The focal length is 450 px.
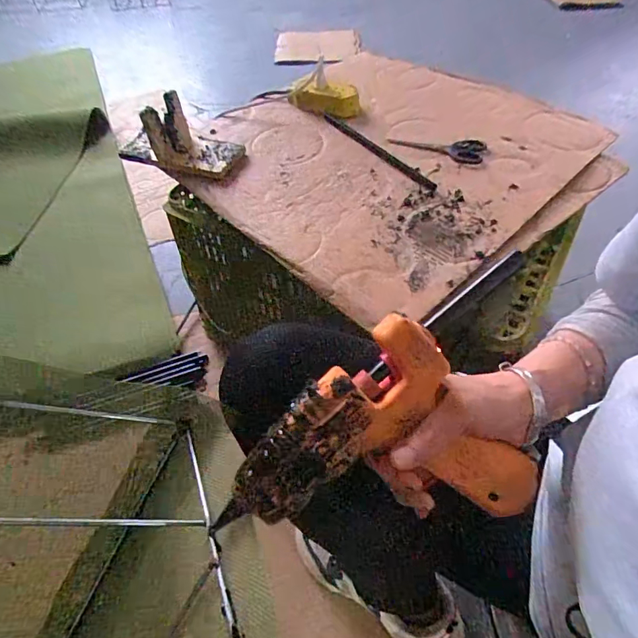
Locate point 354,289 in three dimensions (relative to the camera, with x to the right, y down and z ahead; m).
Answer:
(0.043, -0.035, 0.544)

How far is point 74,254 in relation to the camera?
3.721 ft

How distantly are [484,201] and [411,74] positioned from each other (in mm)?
395

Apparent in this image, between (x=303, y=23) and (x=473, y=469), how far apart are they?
2.451 m

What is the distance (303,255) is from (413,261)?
0.139m

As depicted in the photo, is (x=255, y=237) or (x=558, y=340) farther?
(x=255, y=237)

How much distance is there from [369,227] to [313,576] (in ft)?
1.639

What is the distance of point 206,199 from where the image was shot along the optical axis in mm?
680

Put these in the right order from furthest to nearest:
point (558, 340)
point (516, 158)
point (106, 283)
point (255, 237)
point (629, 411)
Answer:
point (106, 283)
point (516, 158)
point (255, 237)
point (558, 340)
point (629, 411)

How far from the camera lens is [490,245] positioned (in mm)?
577

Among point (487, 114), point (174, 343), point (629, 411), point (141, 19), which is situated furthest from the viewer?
point (141, 19)

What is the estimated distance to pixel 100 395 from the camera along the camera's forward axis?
0.797 meters

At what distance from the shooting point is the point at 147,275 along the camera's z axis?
1.222 m

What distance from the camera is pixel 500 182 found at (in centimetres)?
65.4

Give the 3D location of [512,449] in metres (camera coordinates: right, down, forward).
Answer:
(0.132, 0.088, 0.308)

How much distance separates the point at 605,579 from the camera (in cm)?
24.3

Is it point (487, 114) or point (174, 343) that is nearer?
point (487, 114)

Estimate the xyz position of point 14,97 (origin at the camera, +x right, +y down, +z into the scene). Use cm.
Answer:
(-103.2, -75.1, 153.5)

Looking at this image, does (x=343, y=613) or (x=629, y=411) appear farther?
(x=343, y=613)

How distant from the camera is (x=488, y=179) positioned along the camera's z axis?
66.0 centimetres

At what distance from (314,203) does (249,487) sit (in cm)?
46.1

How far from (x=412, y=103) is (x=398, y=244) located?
0.372 meters

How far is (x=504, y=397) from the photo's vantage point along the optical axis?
30.2 centimetres
